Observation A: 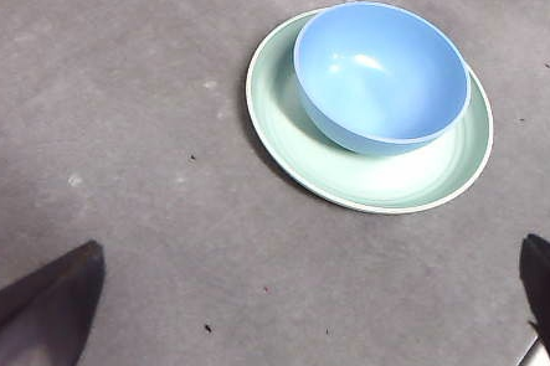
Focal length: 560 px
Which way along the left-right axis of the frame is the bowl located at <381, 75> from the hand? Right
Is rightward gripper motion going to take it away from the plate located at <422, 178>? Nope
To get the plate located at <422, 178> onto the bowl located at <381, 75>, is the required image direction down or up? Up
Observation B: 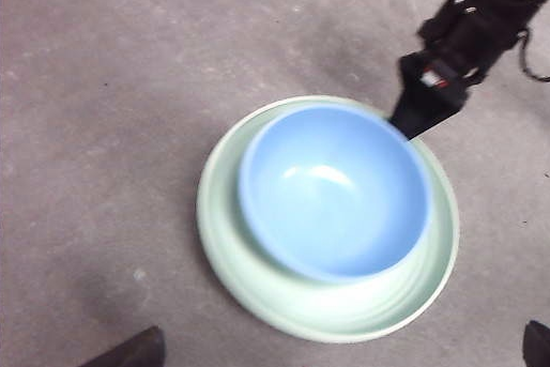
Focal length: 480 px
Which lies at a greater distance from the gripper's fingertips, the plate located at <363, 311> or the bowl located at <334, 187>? The bowl
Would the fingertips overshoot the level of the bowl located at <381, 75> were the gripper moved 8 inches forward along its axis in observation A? Nope
